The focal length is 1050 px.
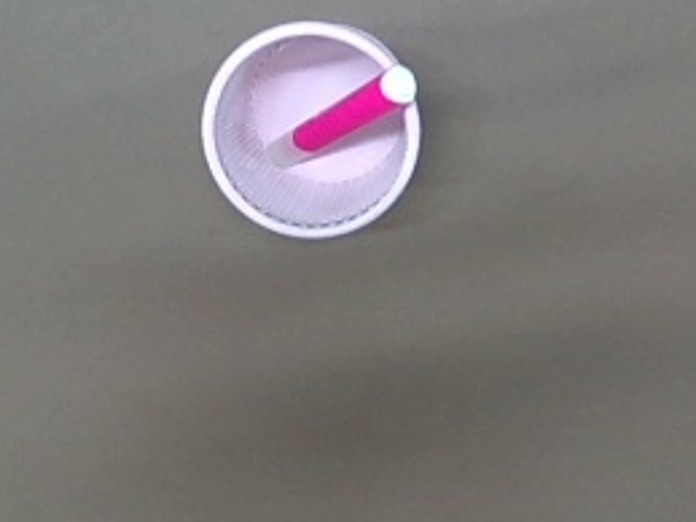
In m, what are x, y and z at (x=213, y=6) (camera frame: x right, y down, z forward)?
(-0.065, -0.125, 0.516)

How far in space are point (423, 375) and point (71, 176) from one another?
8.26 inches

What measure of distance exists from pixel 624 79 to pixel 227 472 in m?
0.298

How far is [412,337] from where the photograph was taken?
1.817 ft

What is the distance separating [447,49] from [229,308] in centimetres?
17.5

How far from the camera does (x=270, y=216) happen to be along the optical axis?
0.445m

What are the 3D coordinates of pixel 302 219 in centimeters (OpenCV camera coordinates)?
(-1.9, -1.8, 45.1)

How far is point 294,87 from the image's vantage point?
516mm

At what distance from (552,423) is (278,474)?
0.153m

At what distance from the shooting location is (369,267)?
1.789ft

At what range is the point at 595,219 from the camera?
1.747 feet

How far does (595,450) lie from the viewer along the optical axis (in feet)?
1.854

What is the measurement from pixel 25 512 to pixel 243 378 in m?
0.147

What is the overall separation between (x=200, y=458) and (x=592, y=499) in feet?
0.715

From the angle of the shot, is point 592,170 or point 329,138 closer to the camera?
point 329,138

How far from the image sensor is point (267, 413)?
56.9cm

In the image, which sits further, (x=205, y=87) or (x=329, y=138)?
(x=205, y=87)

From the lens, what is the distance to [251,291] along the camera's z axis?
1.812ft

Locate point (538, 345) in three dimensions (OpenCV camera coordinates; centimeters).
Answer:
(10.2, 4.5, 55.1)

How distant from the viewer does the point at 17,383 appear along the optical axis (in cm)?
57.2
